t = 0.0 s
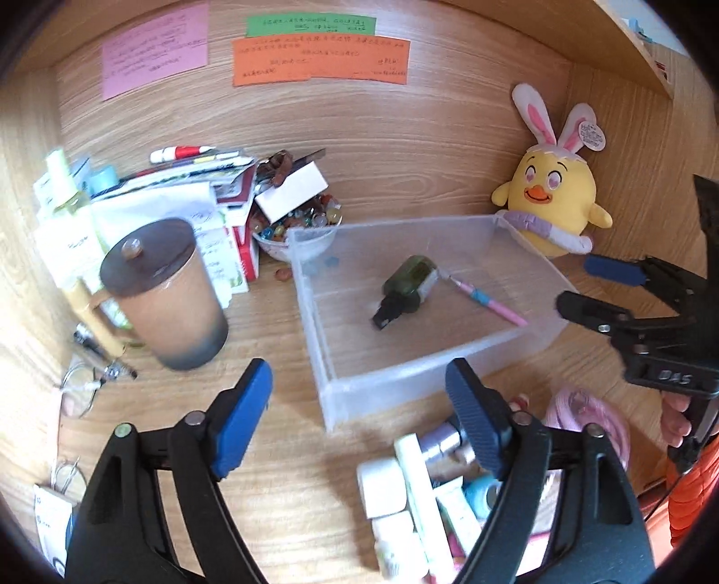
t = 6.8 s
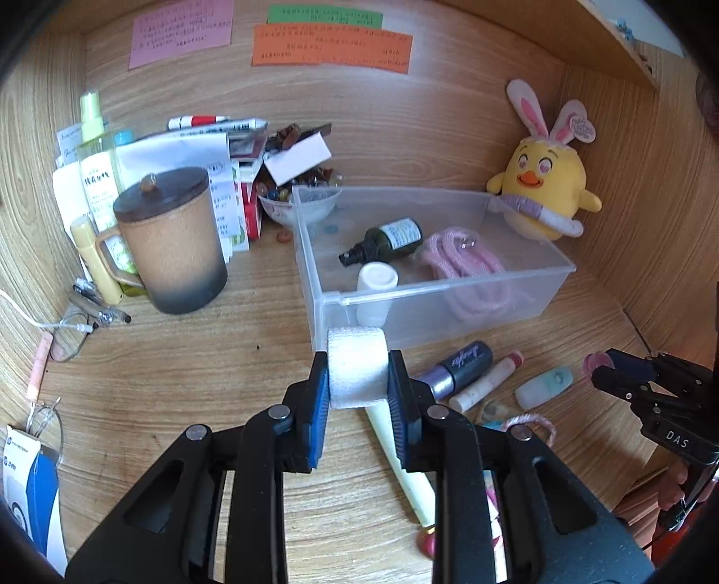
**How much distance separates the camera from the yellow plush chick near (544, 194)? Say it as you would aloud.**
three hundred twenty-one millimetres

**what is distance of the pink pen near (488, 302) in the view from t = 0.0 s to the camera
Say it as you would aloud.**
two hundred eighty-five millimetres

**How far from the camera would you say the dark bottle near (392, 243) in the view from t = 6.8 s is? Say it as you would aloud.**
two hundred sixty-six millimetres

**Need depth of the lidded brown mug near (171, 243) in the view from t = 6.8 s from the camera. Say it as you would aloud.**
one hundred seventy-one millimetres

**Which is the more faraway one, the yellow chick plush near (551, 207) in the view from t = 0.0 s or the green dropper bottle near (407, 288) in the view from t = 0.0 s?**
the yellow chick plush

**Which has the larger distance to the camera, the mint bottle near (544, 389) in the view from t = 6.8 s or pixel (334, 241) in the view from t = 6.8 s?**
pixel (334, 241) in the view from t = 6.8 s

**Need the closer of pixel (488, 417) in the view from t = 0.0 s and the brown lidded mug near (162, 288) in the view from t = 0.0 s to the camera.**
pixel (488, 417) in the view from t = 0.0 s

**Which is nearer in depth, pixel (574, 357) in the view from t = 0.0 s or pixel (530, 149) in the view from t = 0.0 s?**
pixel (574, 357) in the view from t = 0.0 s

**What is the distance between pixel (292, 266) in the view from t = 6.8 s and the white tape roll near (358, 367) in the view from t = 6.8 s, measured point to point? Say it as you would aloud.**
two hundred millimetres

